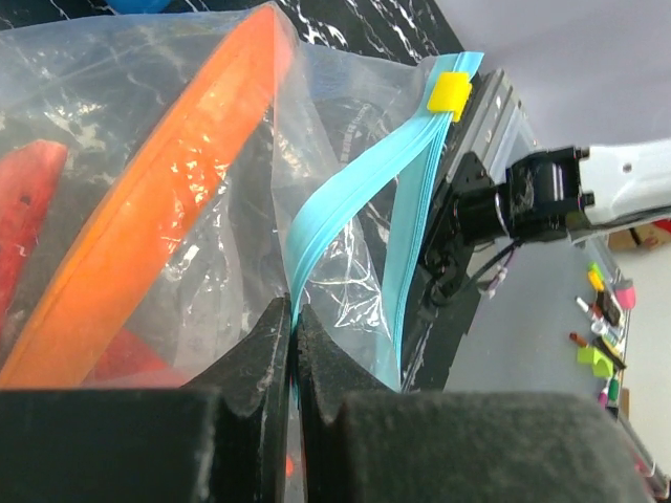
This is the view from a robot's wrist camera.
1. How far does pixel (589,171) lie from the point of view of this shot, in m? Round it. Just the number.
0.43
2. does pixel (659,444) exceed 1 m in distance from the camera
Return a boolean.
True
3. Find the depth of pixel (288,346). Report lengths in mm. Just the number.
109
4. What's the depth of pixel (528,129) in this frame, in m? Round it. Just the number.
0.75
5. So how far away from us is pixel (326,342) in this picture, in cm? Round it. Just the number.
11
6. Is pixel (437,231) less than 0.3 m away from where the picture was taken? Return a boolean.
False
